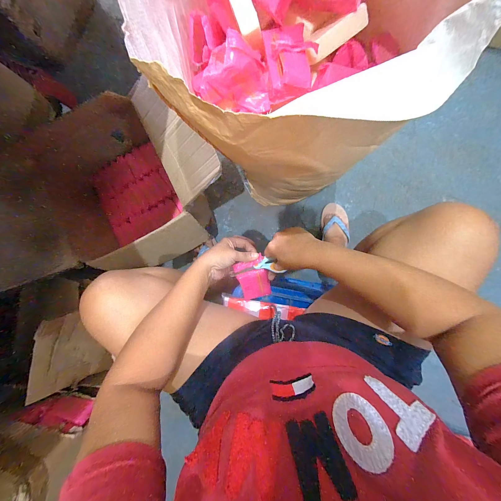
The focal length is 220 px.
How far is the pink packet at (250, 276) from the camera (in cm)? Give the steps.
Edge pixels: (241, 262), (254, 299)
Actual size ~ 8.3 cm
Size in pixels = sqrt((254 - 241)**2 + (299 - 262)**2) = 39 px
Distance from the camera = focal length * actual size / size in pixels = 220 * 8.3 / 39 = 46.8 cm
